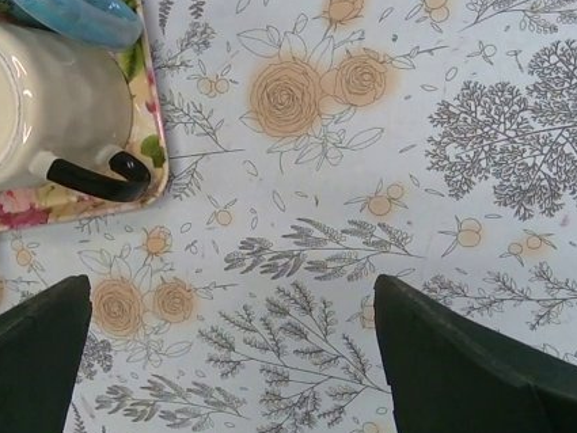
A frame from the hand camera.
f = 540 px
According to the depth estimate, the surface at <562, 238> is 275 mm from the camera.
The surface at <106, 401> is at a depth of 352 mm.
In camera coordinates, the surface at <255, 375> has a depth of 324 mm.
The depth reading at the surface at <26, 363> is 101 mm.
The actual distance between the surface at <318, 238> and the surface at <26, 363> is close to 214 mm.
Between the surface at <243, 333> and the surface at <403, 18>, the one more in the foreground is the surface at <403, 18>.
